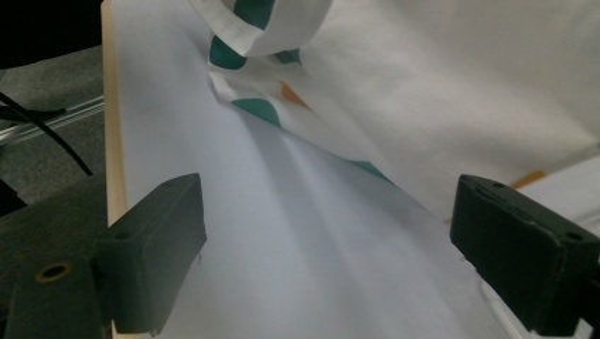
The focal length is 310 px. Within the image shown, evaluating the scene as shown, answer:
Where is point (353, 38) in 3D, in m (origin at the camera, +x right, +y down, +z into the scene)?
(0.030, -0.073, 0.172)

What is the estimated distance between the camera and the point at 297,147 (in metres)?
0.245

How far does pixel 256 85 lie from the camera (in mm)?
262

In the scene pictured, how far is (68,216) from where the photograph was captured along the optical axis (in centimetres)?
33.1

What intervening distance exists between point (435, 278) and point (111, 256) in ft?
0.584

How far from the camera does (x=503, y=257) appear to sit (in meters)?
0.077

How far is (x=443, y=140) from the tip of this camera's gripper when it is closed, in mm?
84

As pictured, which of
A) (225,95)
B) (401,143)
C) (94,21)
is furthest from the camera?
(94,21)

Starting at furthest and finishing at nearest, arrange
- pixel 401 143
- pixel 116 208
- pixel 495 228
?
pixel 116 208 → pixel 401 143 → pixel 495 228

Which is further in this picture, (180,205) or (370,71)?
(370,71)

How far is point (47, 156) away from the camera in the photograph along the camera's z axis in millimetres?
1103

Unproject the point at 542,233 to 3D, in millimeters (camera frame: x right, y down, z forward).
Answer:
(53, 14, 66)

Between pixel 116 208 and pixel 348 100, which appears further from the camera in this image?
pixel 116 208

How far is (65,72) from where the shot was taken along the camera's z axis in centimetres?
134.1

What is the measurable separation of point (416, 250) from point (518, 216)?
0.129 meters

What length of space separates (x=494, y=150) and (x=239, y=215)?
0.160 metres

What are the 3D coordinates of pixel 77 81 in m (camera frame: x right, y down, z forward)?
(-0.950, -0.376, 1.303)

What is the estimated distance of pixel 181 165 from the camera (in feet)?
0.809

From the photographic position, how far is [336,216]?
21.1 centimetres

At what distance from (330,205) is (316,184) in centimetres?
2.0

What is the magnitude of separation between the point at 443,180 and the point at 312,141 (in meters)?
0.103

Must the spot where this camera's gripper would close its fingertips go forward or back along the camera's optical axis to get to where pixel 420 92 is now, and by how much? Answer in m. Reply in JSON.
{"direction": "forward", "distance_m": 0.051}

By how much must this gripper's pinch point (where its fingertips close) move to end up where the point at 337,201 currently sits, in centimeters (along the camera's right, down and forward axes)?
(1.8, 1.6, 10.5)

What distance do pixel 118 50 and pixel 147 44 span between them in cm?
3.4

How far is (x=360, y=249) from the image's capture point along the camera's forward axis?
0.649 ft

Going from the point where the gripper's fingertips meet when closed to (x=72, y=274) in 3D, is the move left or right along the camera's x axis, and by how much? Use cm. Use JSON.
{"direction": "left", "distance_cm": 5.2}

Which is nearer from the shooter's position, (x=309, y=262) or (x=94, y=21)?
(x=309, y=262)
